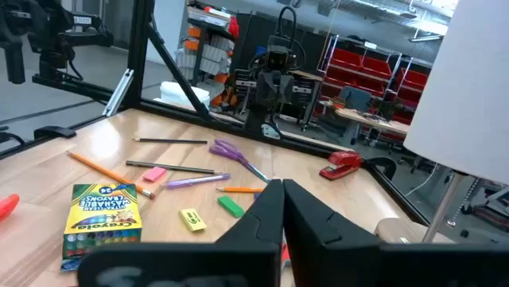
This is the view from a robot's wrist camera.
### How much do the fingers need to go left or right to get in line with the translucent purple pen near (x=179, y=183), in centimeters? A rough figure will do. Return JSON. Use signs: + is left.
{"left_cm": 14}

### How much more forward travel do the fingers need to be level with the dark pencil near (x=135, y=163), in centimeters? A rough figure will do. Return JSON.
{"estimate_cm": 32}

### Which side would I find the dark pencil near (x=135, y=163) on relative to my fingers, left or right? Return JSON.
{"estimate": "left"}

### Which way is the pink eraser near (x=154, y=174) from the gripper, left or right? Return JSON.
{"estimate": "left"}

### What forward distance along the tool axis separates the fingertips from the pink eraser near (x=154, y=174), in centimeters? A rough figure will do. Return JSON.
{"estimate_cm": 30}

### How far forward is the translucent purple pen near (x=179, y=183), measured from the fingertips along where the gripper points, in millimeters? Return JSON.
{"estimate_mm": 281}

